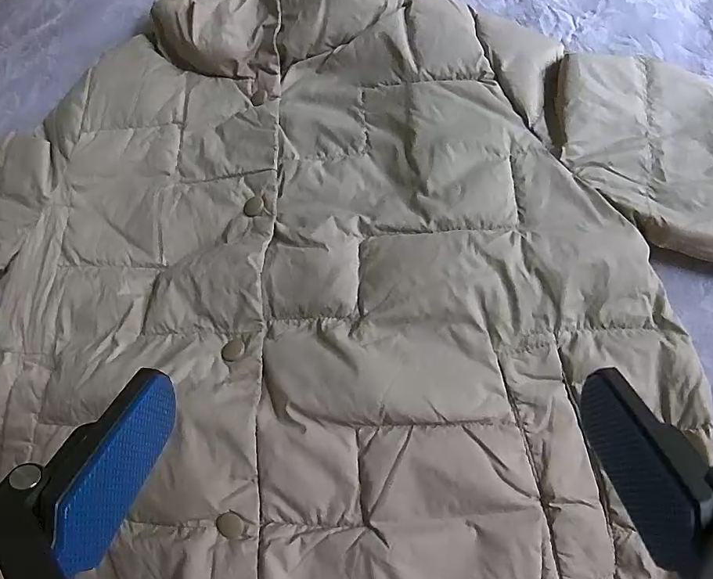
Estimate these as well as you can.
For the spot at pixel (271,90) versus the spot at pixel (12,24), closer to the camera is the spot at pixel (271,90).
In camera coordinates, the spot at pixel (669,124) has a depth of 28.6 centimetres.
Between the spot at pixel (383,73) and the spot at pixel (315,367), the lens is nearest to the spot at pixel (315,367).
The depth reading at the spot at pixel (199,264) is 29.7 centimetres.
